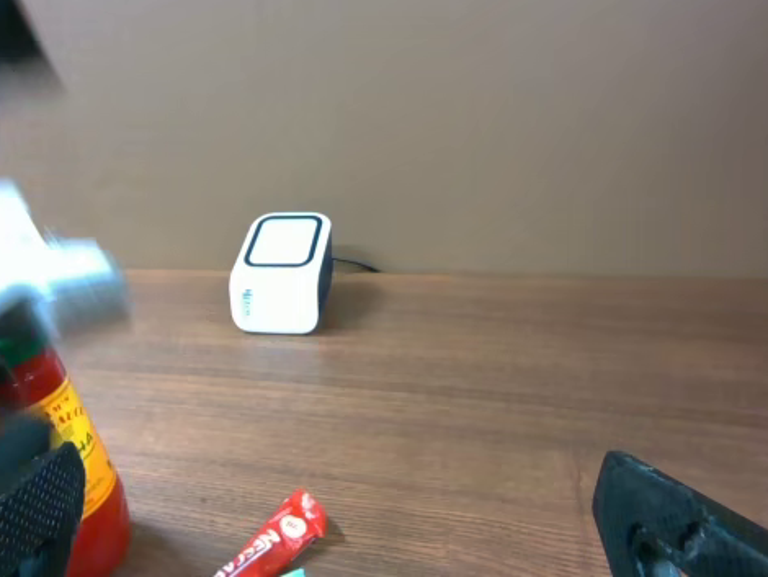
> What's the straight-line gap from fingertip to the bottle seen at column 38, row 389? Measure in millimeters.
About 205 mm straight-line.
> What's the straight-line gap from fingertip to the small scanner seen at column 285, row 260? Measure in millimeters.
About 439 mm straight-line.
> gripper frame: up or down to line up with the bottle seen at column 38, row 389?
To aim directly at the bottle seen at column 38, row 389, the end effector must shift, in its own frame, down.
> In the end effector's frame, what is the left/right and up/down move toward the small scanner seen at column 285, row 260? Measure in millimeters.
The gripper should go 57 mm to the left and 129 mm down.
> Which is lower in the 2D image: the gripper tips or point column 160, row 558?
Point column 160, row 558 is lower in the 2D image.
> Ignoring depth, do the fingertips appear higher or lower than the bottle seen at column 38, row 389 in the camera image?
The fingertips are lower in the camera image.
